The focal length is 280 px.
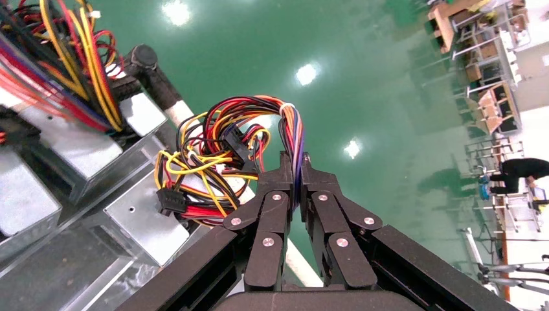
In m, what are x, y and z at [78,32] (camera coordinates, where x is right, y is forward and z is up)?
(-0.140, 0.198, 0.089)

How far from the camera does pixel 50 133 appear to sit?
216 millimetres

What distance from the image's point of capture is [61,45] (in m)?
0.191

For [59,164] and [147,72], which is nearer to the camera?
[59,164]

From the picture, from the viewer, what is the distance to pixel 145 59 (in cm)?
32.8

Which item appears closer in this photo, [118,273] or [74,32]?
[74,32]

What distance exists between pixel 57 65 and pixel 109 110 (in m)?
0.043

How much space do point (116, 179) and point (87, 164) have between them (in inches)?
4.45

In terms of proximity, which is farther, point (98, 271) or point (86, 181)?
point (98, 271)

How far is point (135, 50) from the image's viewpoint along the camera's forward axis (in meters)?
0.322

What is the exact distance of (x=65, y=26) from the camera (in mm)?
200

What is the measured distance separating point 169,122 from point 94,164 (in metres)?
0.145

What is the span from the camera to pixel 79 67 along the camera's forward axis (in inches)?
7.89

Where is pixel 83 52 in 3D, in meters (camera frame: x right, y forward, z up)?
(-0.138, 0.200, 0.076)

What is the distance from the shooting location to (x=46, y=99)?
7.97 inches

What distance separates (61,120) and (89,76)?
49mm

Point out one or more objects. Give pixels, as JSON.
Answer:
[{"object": "box", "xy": [145, 221]}]

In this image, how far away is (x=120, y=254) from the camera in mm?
353
